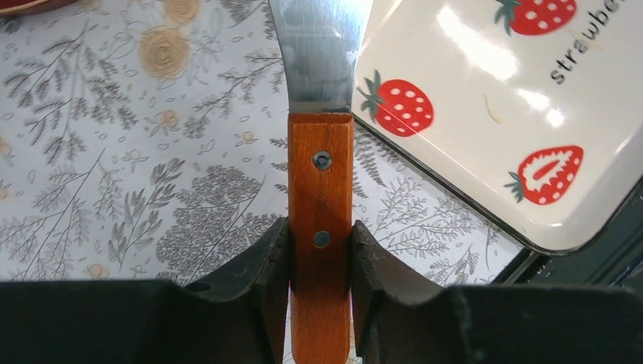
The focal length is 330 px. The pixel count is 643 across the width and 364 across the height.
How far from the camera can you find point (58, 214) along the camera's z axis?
27.8cm

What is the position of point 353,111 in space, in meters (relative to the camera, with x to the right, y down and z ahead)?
(0.025, -0.054, 0.255)

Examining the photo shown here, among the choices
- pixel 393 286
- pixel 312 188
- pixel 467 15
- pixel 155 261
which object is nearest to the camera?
pixel 393 286

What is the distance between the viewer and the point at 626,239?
11.13 inches

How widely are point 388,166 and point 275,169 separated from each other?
94 mm

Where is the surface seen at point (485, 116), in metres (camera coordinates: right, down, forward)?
(0.134, -0.053, 0.269)

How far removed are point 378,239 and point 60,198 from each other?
270mm

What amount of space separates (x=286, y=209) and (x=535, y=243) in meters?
0.209

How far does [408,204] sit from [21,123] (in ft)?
1.064

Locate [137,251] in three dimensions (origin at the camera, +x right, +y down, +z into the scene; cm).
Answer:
(-15.7, 5.9, 28.2)

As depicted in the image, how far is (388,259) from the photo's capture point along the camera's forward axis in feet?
0.314

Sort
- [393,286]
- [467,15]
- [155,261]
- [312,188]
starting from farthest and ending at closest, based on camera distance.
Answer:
[155,261] → [467,15] → [312,188] → [393,286]

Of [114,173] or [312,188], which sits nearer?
[312,188]

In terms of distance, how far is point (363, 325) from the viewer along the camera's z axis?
82 millimetres

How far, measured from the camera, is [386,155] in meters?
0.275

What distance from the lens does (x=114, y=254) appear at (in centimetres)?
28.2

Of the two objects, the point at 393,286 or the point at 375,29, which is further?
the point at 375,29

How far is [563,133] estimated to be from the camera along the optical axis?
27.1 cm

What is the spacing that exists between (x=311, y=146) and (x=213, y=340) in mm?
75

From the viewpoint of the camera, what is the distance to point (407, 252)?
284 millimetres

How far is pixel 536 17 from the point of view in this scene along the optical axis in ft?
0.858

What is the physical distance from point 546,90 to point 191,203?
30.8cm

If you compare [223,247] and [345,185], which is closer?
[345,185]
